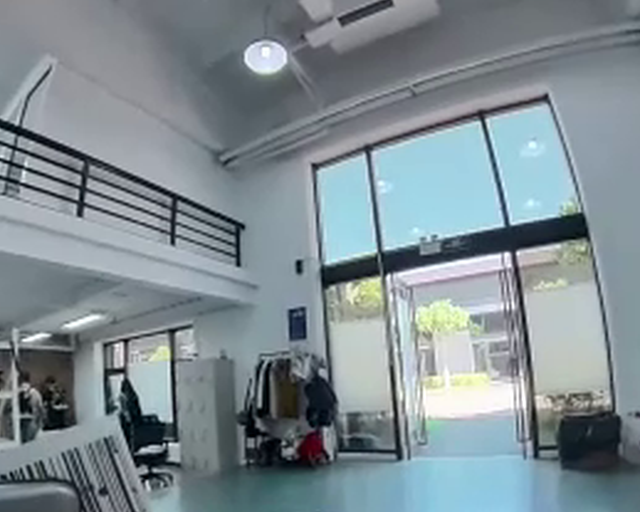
How far away from the viewer does point (586, 256) sit? I need it in meters. Answer in a sentence. -> The camera sees point (586, 256) at a depth of 3.53 m.
What's the camera-distance offset of point (552, 149) beyond point (85, 238)? I need it in meters. Answer in a sentence. -> Behind point (85, 238), at a greater camera distance, sits point (552, 149), by 0.82 m.
Based on this photo, what's the distance between point (48, 310) and point (413, 206)? I need it in meters. Answer in a sentence. -> The 3D distance between point (48, 310) and point (413, 206) comes to 5.27 m.
For my depth test, please say which of point (433, 364) and point (384, 112) is the farther object. Answer in a sentence. -> Between point (433, 364) and point (384, 112), the object deeper in the scene is point (384, 112).
How far off is point (413, 206) from whoever took this picture? I need it in meters. Answer in a sentence. -> Point (413, 206) lies at roughly 4.64 m from the camera.
is point (48, 310) closer than 3 m to the camera
True or false? -> False.
